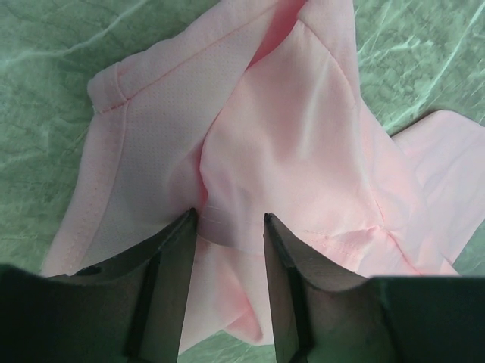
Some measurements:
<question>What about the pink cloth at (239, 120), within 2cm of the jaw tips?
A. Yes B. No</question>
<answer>B</answer>
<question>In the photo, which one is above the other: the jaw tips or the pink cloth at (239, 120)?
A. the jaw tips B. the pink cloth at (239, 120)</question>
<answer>B</answer>
